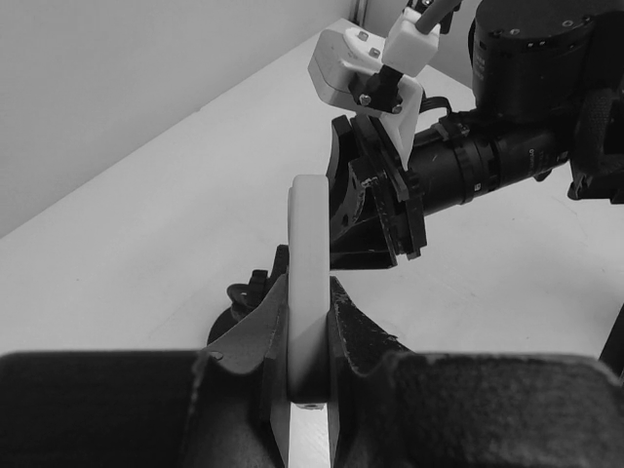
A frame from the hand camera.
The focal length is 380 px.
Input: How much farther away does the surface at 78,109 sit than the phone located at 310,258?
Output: 38.3 centimetres.
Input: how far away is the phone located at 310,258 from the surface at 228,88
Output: 65.5 centimetres.
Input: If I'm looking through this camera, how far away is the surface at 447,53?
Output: 77.0 centimetres.
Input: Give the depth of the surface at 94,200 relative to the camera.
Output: 55.7 centimetres.
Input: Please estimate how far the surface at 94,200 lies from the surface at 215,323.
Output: 27.1 centimetres.
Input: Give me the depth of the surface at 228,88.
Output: 68.9 centimetres.
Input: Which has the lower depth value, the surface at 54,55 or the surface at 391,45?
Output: The surface at 391,45.
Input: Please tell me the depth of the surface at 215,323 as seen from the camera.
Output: 47.3 centimetres.
